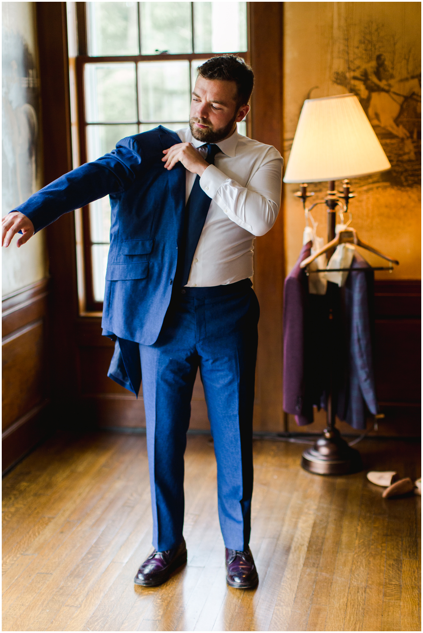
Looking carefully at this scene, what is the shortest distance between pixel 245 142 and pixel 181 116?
1.37 metres

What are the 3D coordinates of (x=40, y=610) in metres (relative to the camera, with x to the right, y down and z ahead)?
(-0.55, 0.94, 2.01)

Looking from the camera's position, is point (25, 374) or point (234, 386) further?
point (25, 374)

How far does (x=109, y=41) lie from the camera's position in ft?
10.7

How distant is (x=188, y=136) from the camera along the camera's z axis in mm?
2084

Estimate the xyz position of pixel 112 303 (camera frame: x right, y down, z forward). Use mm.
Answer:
(-330, -45, 2074)

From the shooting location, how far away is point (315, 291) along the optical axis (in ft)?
9.86

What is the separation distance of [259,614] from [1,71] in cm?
251

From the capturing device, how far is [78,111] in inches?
131

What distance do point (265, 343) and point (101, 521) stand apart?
1285mm

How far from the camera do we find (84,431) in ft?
11.6

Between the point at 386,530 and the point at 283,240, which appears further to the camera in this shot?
the point at 283,240

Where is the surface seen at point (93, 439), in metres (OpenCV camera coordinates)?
(-0.64, 0.67, 3.40)

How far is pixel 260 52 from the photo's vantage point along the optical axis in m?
3.09

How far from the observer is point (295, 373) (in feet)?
9.64

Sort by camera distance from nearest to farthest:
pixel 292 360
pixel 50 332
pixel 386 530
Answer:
pixel 386 530 → pixel 292 360 → pixel 50 332

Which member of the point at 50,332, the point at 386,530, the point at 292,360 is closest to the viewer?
the point at 386,530

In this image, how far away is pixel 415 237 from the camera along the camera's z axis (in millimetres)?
3193

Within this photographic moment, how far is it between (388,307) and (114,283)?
1.74 meters

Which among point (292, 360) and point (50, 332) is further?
point (50, 332)

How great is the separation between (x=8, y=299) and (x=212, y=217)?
54.7 inches

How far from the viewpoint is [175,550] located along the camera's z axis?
2.24 m

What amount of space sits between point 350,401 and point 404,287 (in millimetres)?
703
